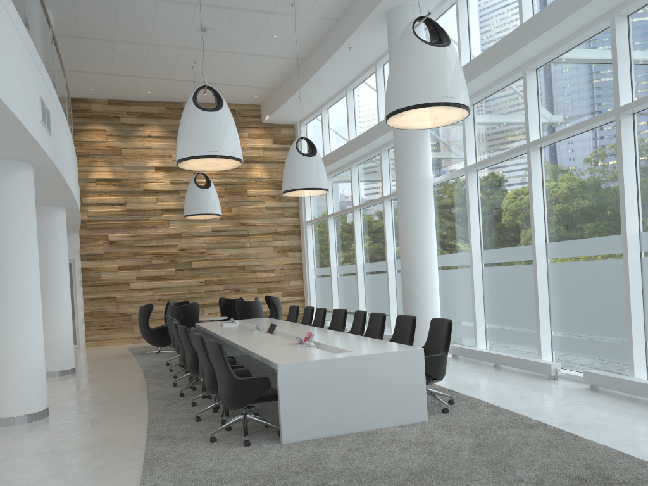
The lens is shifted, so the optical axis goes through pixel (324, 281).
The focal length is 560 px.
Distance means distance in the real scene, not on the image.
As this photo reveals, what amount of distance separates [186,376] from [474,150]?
5867mm

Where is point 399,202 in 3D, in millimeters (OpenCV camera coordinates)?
(1345, -1407, 9984)

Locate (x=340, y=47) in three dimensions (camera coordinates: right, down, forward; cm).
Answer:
(34, -476, 1138)

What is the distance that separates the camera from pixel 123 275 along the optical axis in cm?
1534

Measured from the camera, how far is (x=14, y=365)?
6.50 meters

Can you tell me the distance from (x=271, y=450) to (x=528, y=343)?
4854 millimetres

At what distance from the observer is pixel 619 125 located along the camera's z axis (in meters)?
6.24

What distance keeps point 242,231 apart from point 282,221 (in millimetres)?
1246

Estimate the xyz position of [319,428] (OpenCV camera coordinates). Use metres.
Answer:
(-0.04, 1.36, 5.21)

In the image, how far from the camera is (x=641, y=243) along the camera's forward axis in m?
6.24

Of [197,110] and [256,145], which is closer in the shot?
[197,110]

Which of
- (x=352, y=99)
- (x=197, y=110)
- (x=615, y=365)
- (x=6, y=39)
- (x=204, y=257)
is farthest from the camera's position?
(x=204, y=257)

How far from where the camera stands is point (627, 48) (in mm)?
6247

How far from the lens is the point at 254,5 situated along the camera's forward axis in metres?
10.6

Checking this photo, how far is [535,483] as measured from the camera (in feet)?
12.6

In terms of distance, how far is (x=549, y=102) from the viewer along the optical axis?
755 cm

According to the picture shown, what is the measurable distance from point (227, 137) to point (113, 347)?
9.47 meters

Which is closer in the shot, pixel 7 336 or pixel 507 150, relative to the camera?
pixel 7 336

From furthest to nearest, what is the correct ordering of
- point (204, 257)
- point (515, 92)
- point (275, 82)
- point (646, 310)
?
point (204, 257), point (275, 82), point (515, 92), point (646, 310)

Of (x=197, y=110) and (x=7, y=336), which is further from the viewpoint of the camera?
(x=197, y=110)

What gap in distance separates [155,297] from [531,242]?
10.9 m

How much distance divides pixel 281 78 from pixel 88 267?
7157 mm

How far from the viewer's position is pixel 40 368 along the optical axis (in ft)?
22.2
